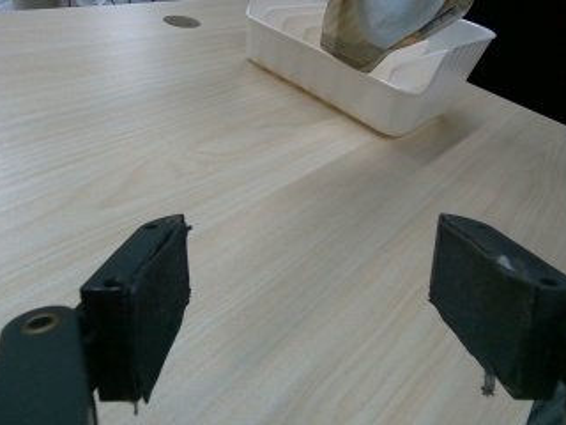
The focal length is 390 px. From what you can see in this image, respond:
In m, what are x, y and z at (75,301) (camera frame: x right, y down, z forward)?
(-0.102, 0.044, 0.186)

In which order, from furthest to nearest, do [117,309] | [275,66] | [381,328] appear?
[275,66]
[381,328]
[117,309]

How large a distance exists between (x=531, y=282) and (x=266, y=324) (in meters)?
0.15

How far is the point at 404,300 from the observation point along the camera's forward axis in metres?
0.23

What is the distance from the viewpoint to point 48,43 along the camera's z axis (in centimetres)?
39.0

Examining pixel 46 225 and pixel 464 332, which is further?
pixel 46 225

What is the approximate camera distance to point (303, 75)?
0.39 m

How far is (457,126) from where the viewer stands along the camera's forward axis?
42.1 centimetres

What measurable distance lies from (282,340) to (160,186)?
0.441 ft

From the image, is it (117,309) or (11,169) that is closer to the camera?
(117,309)

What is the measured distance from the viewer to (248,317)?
19.8 cm

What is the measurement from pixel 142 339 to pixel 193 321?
0.412 ft

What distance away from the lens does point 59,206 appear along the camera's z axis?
22.9 cm

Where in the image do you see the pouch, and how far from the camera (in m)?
(388, 27), 0.263 m

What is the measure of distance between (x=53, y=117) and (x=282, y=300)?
0.23 meters

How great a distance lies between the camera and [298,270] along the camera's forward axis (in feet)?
0.75

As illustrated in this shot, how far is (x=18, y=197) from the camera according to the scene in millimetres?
229

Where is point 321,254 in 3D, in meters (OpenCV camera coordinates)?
(0.024, 0.026, 0.241)
